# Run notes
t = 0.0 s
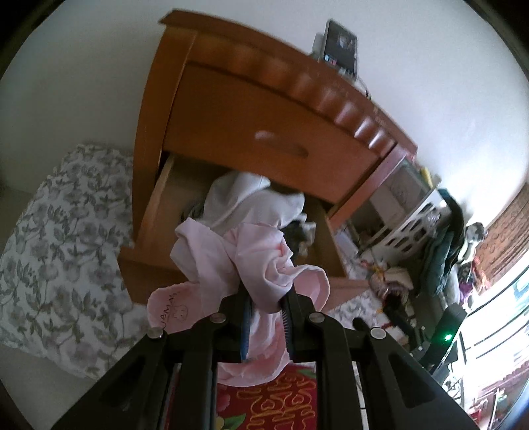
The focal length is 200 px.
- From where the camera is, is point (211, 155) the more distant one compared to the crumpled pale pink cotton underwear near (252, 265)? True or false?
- True.
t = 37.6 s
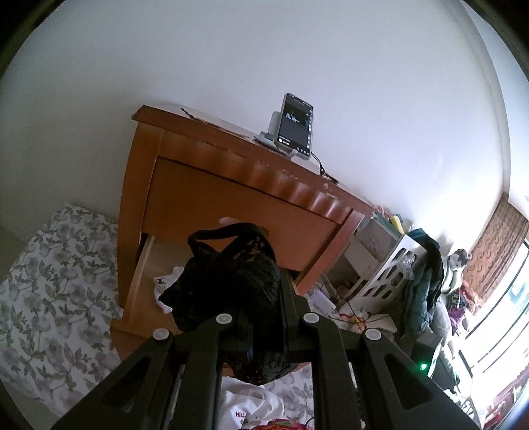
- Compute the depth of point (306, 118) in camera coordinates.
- 380 millimetres.
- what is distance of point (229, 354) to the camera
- 66 millimetres.
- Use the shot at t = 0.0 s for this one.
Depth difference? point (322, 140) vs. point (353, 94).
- 91 millimetres.
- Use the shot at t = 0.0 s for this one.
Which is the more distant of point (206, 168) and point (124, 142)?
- Point (124, 142).
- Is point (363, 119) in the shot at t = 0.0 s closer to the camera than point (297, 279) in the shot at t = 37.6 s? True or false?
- True.
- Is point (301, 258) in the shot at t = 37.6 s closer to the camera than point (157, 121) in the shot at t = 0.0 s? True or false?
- False.
